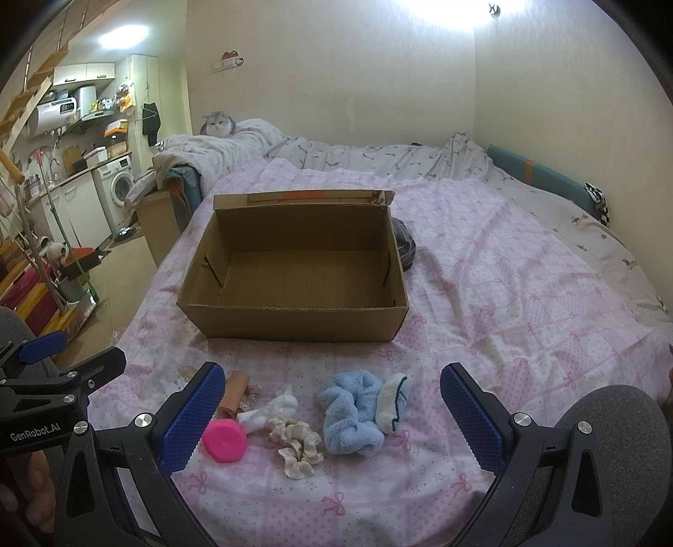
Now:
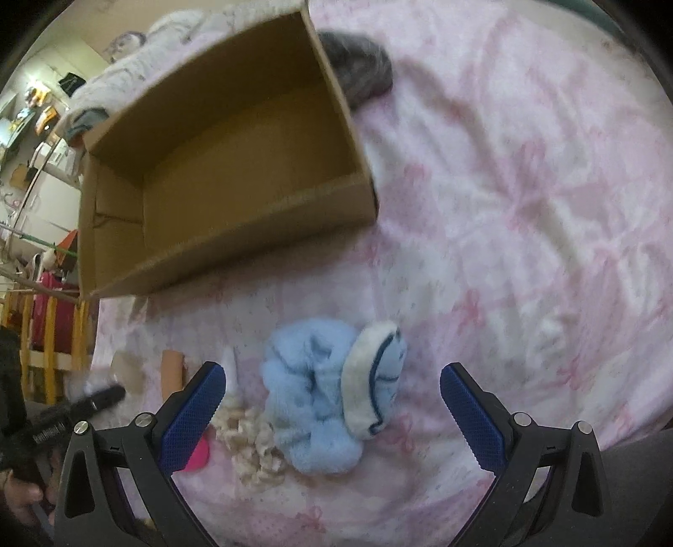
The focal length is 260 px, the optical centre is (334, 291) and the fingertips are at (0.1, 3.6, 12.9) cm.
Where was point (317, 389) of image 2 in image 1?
[361, 405]
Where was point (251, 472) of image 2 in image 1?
[293, 461]
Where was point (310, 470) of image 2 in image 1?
[354, 444]
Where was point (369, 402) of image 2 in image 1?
[394, 405]
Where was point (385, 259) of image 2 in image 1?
[397, 358]
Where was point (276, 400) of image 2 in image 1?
[343, 400]
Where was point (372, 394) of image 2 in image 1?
[396, 401]
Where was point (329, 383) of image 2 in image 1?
[370, 400]
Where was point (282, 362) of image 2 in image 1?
[342, 387]
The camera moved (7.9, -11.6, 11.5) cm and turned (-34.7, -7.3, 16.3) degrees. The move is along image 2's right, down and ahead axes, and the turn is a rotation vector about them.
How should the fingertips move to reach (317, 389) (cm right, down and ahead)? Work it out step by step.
Match in image 1: (361, 405)
Lens distortion: small
Corrected for the turn = (361, 405) rotated by (34.7, 7.3, -16.3) degrees = (401, 226)
Parallax in y = 226 - 389 = -163 px
Pixels from centre = 226 - 291 = -65 px
Depth = (focal length * move down - pixels from centre * move ahead) / parallax = (260 * (-11.6) - (-65) * 11.5) / (-163) = (-3016 - (-747.5)) / (-163) = -2268.5 / (-163) = 13.9 cm
Right of the camera ≈ -1.0 cm
Down from the camera ≈ 5.5 cm
From the fingertips = (right, down, depth) - fingertips = (-1.0, 5.5, 13.9) - (0.1, 3.6, 12.9) = (-1.1, 1.9, 1.0) cm
Between the fingers? no
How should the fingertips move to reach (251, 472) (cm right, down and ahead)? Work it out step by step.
Match in image 1: (293, 461)
Lens distortion: large, but it mostly cancels out here
Corrected for the turn = (293, 461) rotated by (34.7, 7.3, -16.3) degrees = (351, 285)
Parallax in y = 285 - 472 = -187 px
Pixels from centre = 285 - 291 = -6 px
Depth = (focal length * move down - pixels from centre * move ahead) / parallax = (260 * (-11.6) - (-6) * 11.5) / (-187) = (-3016 - (-69)) / (-187) = -2947 / (-187) = 15.8 cm
Right of the camera ≈ -6.5 cm
Down from the camera ≈ 14.1 cm
From the fingertips = (right, down, depth) - fingertips = (-6.5, 14.1, 15.8) - (0.1, 3.6, 12.9) = (-6.6, 10.5, 2.9) cm
Between the fingers? no
